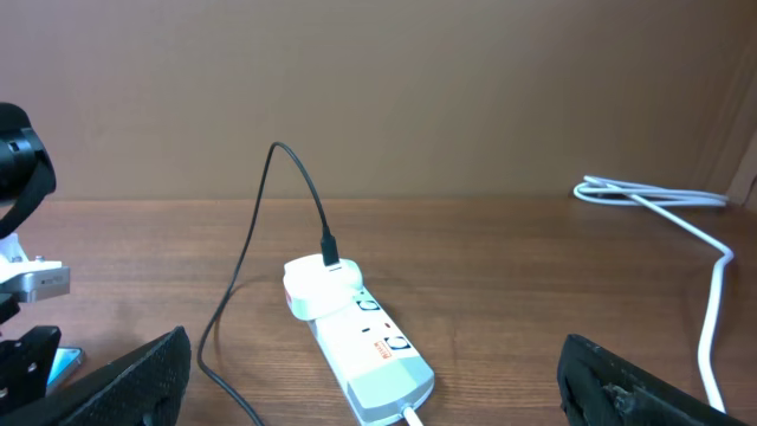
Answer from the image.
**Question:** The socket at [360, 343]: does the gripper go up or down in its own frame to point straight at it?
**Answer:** Down

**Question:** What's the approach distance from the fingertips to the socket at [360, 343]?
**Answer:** 16.7 cm

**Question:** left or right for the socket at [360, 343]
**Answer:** Left

